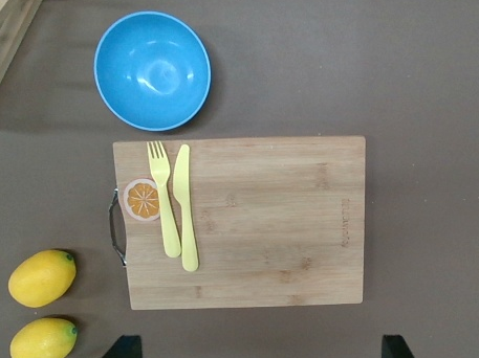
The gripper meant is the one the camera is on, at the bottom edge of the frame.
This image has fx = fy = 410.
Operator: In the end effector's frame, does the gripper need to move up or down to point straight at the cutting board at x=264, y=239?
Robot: down
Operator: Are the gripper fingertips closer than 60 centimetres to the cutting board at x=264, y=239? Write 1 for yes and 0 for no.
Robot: 1
